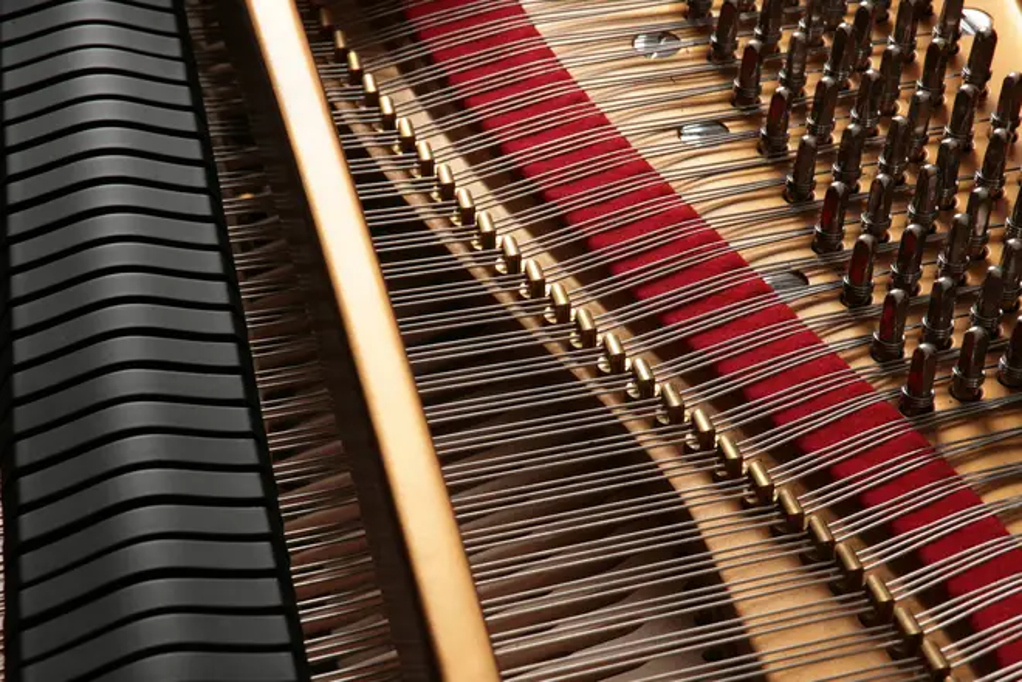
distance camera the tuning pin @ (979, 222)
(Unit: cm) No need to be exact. Approximately 79 cm
